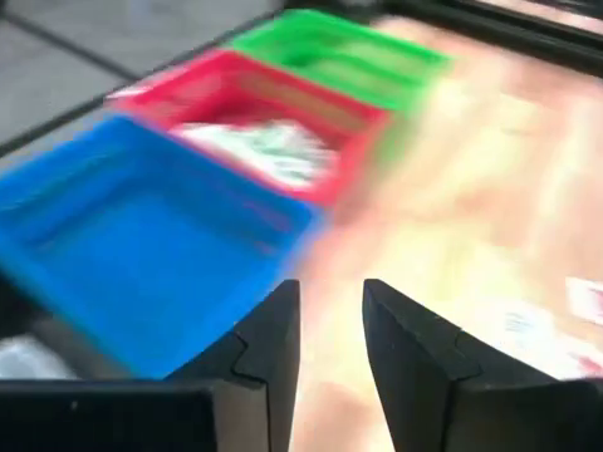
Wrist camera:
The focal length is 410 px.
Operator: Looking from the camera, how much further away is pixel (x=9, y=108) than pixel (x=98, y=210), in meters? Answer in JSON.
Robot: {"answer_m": 1.550}
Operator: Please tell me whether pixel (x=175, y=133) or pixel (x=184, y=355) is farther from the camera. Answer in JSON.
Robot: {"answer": "pixel (x=175, y=133)"}
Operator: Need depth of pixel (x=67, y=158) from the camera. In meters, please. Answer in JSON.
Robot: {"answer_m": 0.237}
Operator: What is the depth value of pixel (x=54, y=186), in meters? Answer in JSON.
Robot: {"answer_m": 0.237}
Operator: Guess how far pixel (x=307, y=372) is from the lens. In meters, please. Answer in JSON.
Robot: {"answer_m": 0.213}
